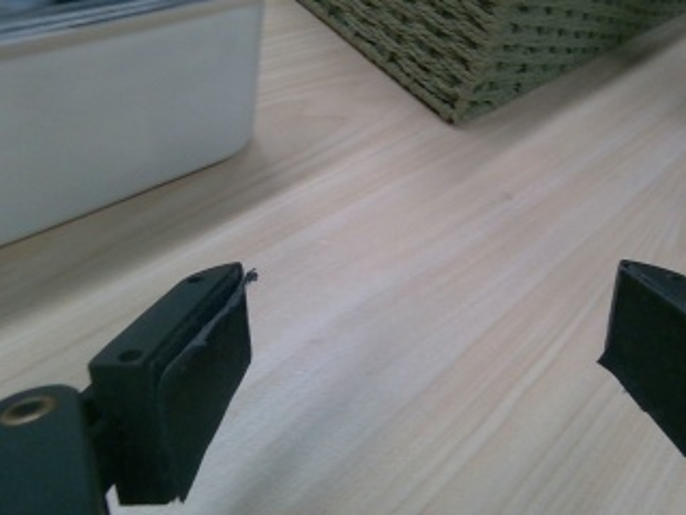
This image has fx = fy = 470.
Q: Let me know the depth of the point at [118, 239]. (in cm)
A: 18.2
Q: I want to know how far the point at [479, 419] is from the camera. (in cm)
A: 16.0
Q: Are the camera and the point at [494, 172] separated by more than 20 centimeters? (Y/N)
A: Y
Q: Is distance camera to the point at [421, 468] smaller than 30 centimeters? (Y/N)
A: Y
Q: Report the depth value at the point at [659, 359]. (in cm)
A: 7.7
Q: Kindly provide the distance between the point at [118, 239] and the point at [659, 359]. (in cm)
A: 17.6
